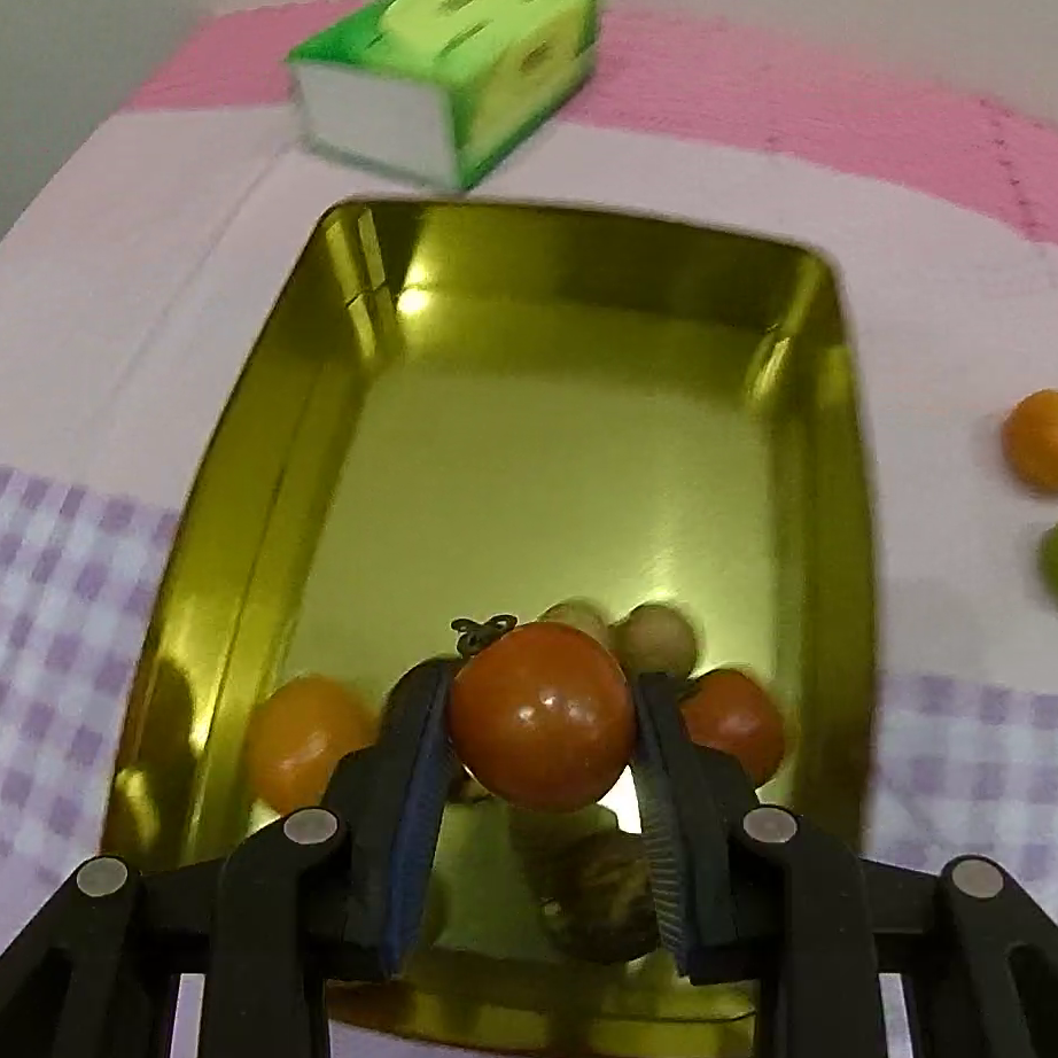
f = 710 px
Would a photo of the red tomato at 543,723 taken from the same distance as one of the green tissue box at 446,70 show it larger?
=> No.
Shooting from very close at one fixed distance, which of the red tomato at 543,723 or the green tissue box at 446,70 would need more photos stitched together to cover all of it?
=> The green tissue box.
